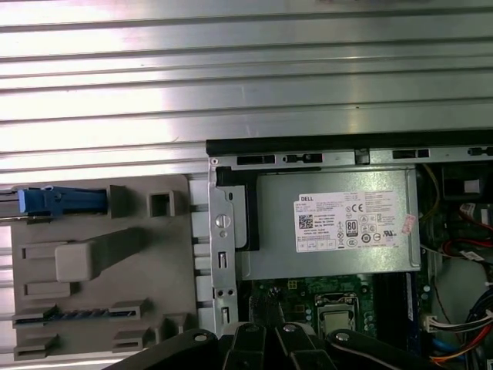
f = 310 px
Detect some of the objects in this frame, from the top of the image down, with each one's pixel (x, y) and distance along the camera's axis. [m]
- blue connector: [53, 201]; 0.242 m
- green circuit board: [424, 288]; 0.355 m
- green circuit board: [298, 297]; 0.359 m

